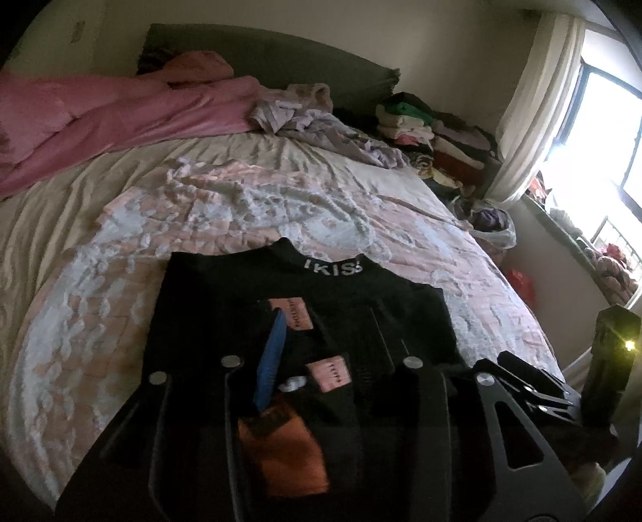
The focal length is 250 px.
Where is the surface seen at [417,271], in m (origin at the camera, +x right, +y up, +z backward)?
(0.185, -0.029, -0.445)

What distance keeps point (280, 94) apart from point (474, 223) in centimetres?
152.3

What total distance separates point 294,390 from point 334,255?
0.834 ft

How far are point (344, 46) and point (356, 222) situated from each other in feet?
6.598

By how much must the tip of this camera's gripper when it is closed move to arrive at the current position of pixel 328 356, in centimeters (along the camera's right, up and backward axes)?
(0.9, -6.9, -11.1)

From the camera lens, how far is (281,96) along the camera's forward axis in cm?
132.9

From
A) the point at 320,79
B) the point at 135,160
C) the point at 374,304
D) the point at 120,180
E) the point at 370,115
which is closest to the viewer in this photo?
the point at 374,304

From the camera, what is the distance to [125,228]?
28.1 centimetres

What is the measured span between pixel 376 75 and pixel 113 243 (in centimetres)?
214.9

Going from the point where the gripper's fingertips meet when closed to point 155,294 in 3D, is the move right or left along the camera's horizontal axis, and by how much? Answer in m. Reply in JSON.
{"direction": "left", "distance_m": 0.184}

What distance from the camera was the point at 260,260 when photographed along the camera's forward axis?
310 millimetres

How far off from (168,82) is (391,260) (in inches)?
63.18

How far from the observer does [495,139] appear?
5.248ft

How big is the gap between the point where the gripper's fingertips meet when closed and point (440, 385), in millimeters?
76

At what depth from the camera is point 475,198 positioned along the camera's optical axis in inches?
61.51

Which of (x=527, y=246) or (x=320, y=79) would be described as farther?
(x=320, y=79)

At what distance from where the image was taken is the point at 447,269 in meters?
0.492

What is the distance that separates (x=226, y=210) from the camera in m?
0.396

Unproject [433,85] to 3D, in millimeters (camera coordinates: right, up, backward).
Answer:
(1111, 1674, -1820)

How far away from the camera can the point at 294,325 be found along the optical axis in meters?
0.259

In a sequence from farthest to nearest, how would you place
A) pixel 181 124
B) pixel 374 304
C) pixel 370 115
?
pixel 370 115, pixel 181 124, pixel 374 304

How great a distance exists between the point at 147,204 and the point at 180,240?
13.4 cm

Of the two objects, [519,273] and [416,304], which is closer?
[416,304]

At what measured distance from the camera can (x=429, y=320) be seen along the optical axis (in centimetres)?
32.9

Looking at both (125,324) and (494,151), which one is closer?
(125,324)

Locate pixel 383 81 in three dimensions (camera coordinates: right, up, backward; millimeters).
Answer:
(525, 1456, -1647)

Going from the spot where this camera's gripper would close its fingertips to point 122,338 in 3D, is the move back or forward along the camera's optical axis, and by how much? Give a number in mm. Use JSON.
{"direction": "forward", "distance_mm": 47}
